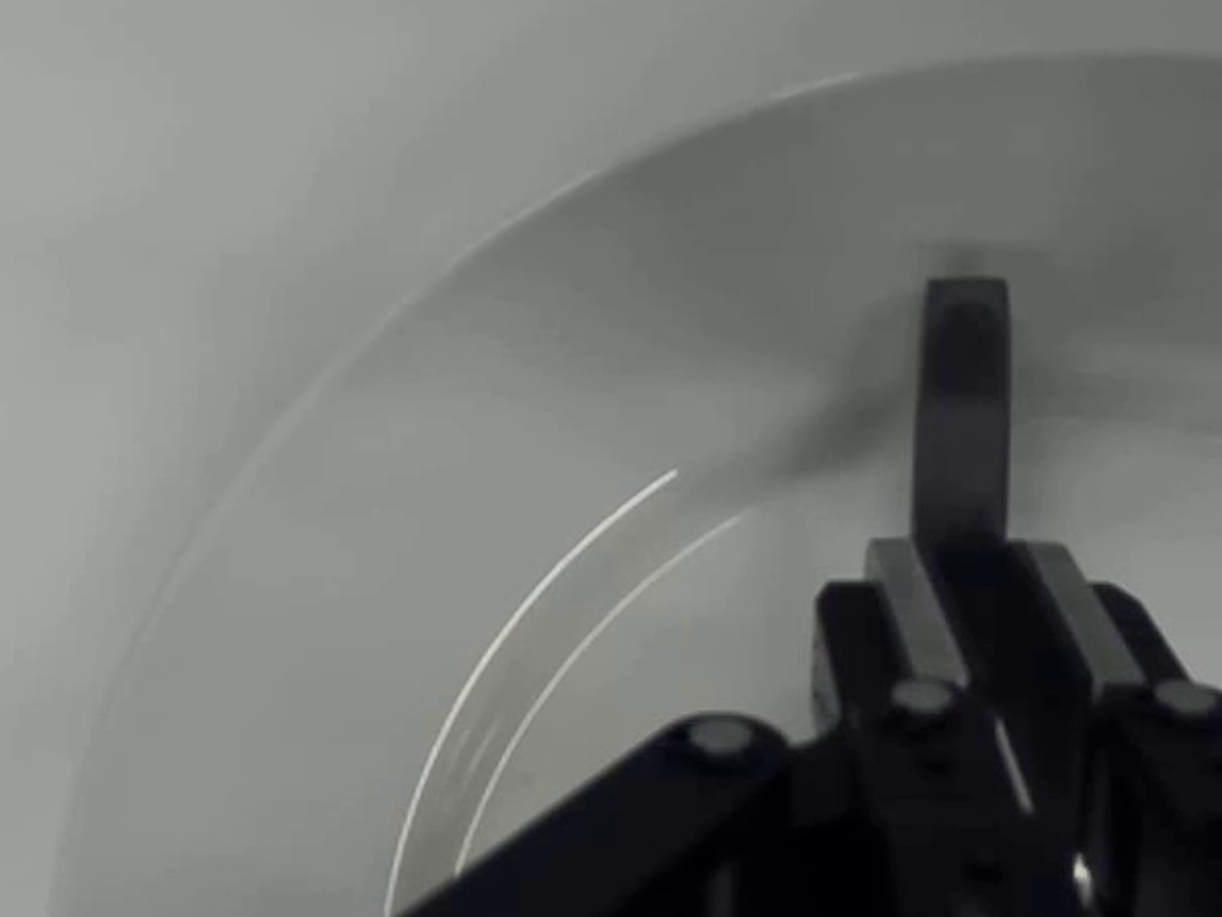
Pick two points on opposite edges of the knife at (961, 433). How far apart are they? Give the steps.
Physical size ≈ 3.3 cm
Edge pixels: (958, 549), (967, 278)
Size in pixels = sqrt((967 - 958)^2 + (549 - 278)^2) = 271 px
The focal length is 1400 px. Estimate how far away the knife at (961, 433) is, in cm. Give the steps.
Depth = focal length * physical size / size in pixels = 1400 * 3.3 / 271 = 17.0 cm
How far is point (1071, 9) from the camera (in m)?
0.191
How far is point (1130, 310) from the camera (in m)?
0.180
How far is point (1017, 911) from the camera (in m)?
0.091
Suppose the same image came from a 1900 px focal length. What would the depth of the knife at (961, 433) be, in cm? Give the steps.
Depth = focal length * physical size / size in pixels = 1900 * 3.3 / 271 = 23.1 cm
